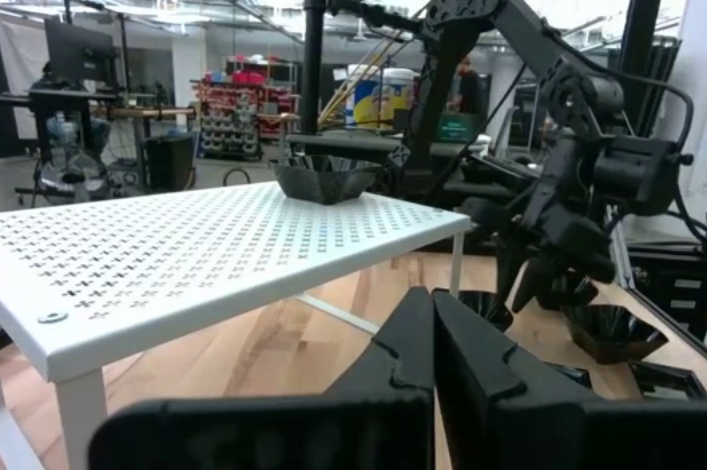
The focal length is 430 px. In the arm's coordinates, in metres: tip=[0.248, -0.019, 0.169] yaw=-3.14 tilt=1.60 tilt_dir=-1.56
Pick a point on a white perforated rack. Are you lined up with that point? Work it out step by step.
White perforated rack: at (106, 277)
Spot straight below the gripper: (419, 463)
Offset right in the picture ~ -0.156 m
Offset up in the picture ~ 0.102 m
Picture right, in the arm's axes = (cos(yaw), sin(yaw)) = (cos(-3.14), sin(-3.14)) = (-1.000, -0.002)
Picture up, in the arm's axes = (-sin(yaw), cos(yaw)) = (0.002, -1.000)
Move = offset right * picture right + offset up * picture up = -0.156 * (-1.000, -0.002) + 0.102 * (0.002, -1.000) = (0.156, -0.102) m
Target = tip + move = (0.248, -0.019) + (0.156, -0.102) = (0.404, -0.121) m
Length of the move = sqrt(0.156**2 + (-0.102)**2) = 0.186 m
Lined up (within 0.02 m)? 0.186 >= 0.02, so no
